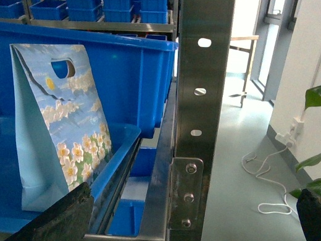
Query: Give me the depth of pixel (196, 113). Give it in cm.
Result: about 26.2 cm
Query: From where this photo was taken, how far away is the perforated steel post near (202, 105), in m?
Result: about 0.259 m
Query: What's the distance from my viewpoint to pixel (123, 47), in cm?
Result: about 39.0 cm
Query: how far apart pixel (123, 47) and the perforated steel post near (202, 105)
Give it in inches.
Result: about 7.5 in
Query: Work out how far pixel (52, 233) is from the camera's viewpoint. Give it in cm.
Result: about 7.3 cm
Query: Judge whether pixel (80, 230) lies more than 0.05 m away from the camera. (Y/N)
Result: Y
